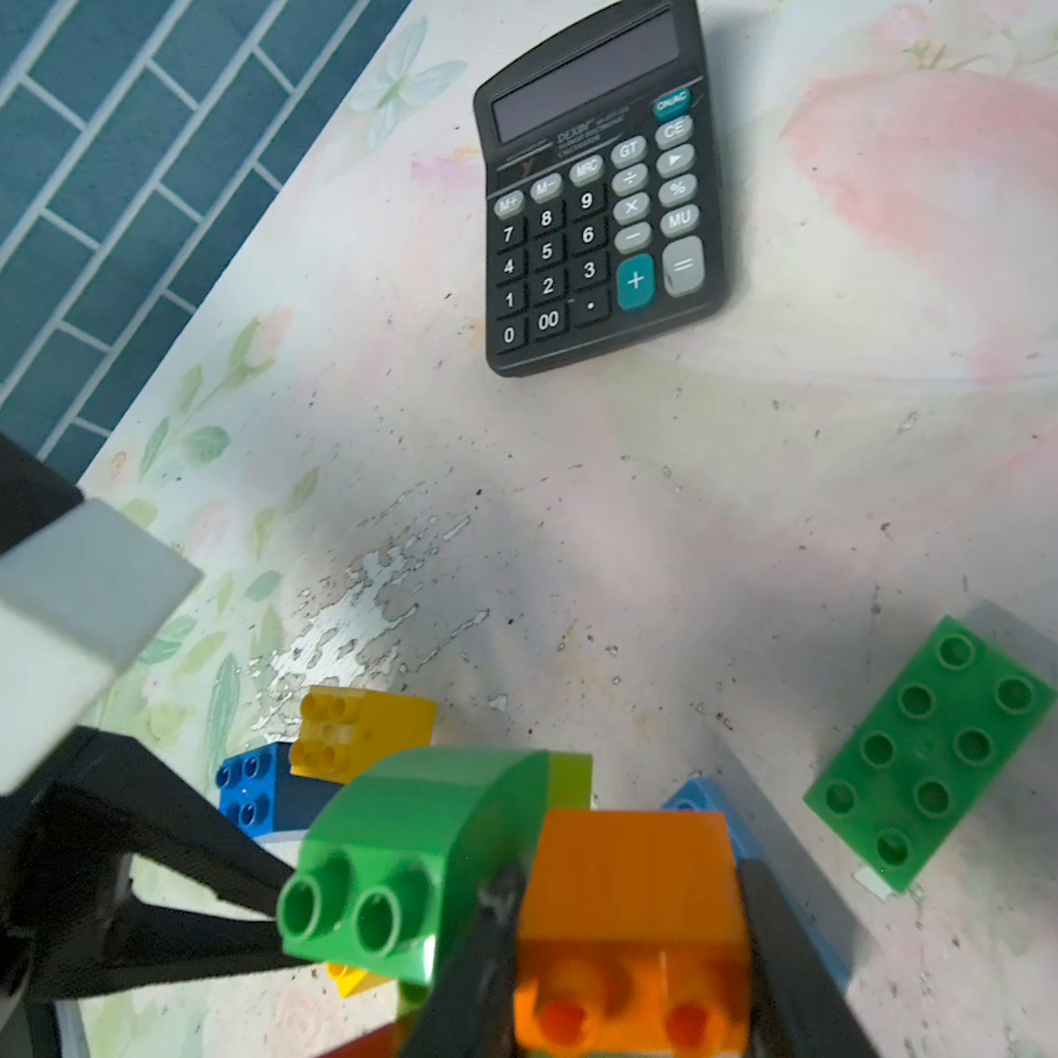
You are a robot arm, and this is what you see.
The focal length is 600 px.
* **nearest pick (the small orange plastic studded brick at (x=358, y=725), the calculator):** the small orange plastic studded brick
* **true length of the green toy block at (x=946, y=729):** 6 centimetres
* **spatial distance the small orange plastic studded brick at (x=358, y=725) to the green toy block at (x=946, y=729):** 20 centimetres
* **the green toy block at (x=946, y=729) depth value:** 16 centimetres
